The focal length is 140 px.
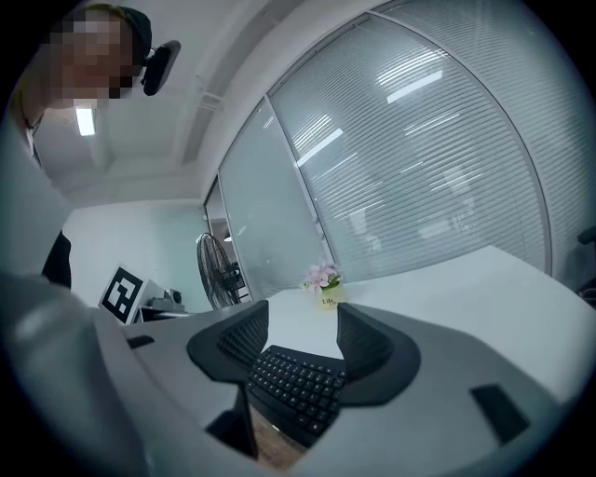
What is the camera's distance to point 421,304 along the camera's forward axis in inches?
11.20

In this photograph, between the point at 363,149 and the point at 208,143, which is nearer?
the point at 363,149

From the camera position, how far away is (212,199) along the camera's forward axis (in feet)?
6.198

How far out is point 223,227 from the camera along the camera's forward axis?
2.011 meters

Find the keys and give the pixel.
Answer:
[298,383]

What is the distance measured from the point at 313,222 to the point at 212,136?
2.027 metres

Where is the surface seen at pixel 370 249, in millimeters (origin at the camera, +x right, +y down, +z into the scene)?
(310, 66, 609)

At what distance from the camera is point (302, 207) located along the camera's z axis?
80.9 cm

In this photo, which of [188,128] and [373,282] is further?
[188,128]

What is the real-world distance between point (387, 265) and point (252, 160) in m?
1.197

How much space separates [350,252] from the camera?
2.202 ft

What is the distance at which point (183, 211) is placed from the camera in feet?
6.003

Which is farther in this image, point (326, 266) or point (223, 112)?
point (223, 112)

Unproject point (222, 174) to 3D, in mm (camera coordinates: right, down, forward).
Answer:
(-940, -703, 1442)

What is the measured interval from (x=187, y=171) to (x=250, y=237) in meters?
2.157

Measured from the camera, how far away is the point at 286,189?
2.843 ft

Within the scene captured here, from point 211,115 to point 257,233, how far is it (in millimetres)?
2110

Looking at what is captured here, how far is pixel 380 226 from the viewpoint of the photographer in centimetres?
56.8
